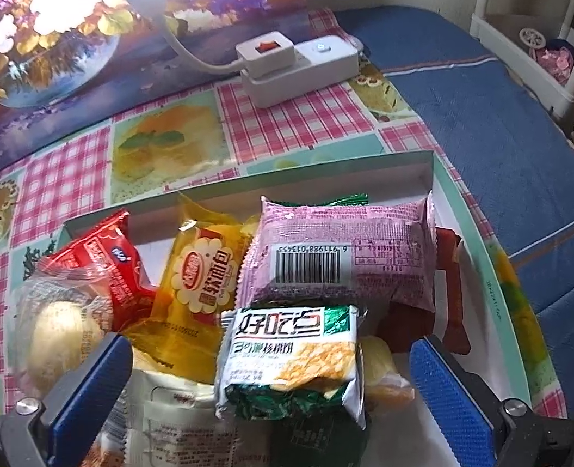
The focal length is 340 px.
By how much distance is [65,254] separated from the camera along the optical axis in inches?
7.23

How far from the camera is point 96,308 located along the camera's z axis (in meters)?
0.16

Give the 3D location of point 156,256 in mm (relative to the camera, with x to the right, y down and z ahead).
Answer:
(-95, 17, 231)

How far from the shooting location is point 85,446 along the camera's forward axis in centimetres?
6.4

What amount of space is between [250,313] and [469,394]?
0.11 m

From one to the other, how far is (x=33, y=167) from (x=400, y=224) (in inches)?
15.20

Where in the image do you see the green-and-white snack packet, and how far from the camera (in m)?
[290, 365], 0.130 m

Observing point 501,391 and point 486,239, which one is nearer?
point 501,391

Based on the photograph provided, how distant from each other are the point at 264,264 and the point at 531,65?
1.497ft

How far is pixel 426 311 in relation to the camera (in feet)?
0.56

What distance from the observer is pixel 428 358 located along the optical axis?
0.311 feet

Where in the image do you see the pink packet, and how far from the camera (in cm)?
(344, 246), 16.0 cm

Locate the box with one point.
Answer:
(492, 298)

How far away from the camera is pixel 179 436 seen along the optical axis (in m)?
0.13

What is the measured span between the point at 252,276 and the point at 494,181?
21.5 cm

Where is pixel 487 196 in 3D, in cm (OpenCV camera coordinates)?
(16.3, -3.0, 23.5)

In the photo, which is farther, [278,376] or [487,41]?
[487,41]

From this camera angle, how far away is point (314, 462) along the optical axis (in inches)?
5.42

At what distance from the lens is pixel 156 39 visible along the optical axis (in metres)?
0.28

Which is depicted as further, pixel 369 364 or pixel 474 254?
pixel 474 254
